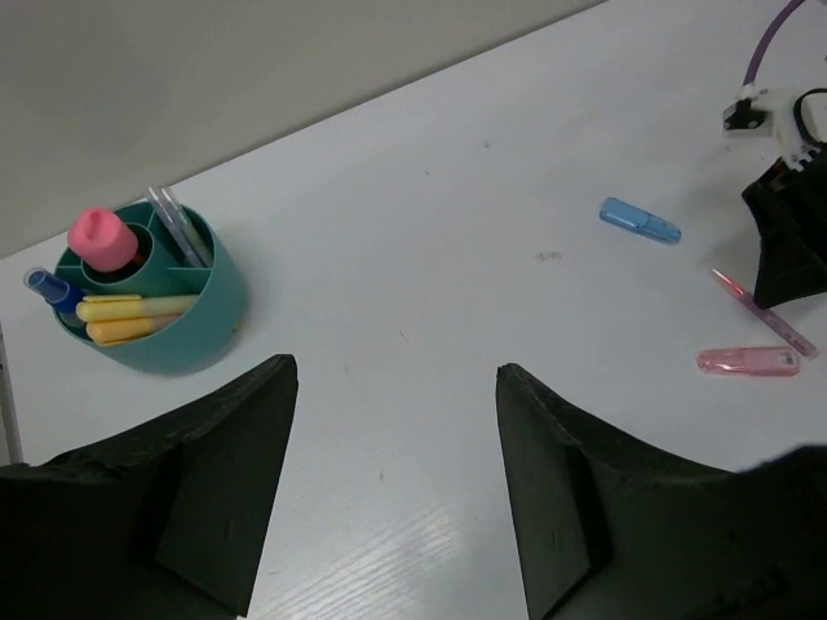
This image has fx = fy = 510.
the blue-capped bottle along-axis offset from the gripper tips ... 17.2 cm
gripper tip distance to the pink-capped marker ... 34.3 cm
lateral correction for the round teal plastic tub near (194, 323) ... left
gripper lateral delta to the blue-capped bottle ... left: 27.0 cm
